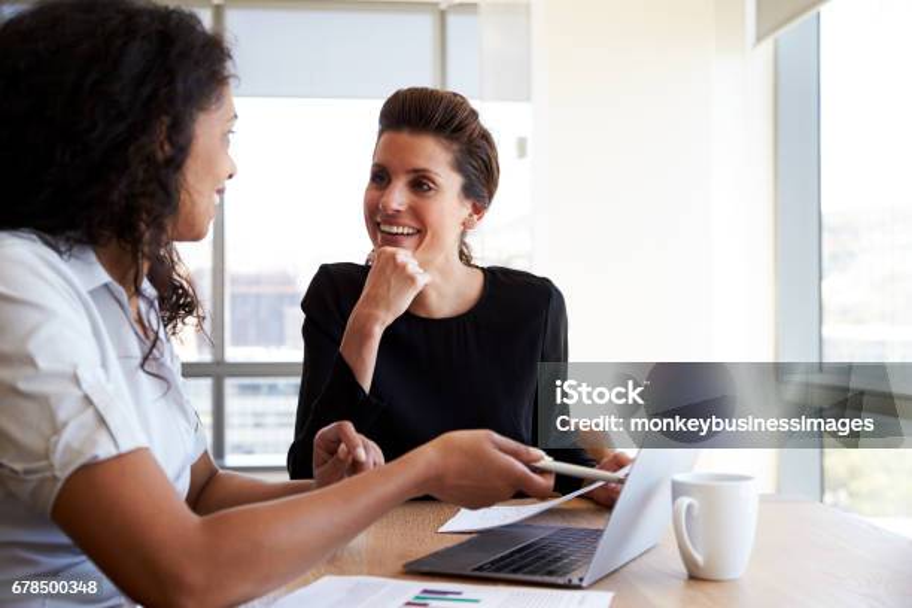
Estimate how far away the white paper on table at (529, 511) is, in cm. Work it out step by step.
Edges: (452, 516), (601, 486)
Physical size ≈ 20.7 cm
Size in pixels = √((601 − 452)² + (516 − 486)²) = 152 px
Focal length ≈ 990 px
Depth = focal length × physical size / size in pixels = 990 × 20.7 / 152 = 134.8 cm
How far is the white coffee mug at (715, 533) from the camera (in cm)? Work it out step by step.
Edges: (715, 472), (715, 581)
Physical size ≈ 11.3 cm
Size in pixels = 581 − 472 = 109 px
Depth = focal length × physical size / size in pixels = 990 × 11.3 / 109 = 102.6 cm
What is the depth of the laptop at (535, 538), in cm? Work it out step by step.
Edges: (436, 575), (696, 450)
Physical size ≈ 31.8 cm
Size in pixels = √((696 − 436)² + (575 − 450)²) = 288 px
Depth = focal length × physical size / size in pixels = 990 × 31.8 / 288 = 109.3 cm
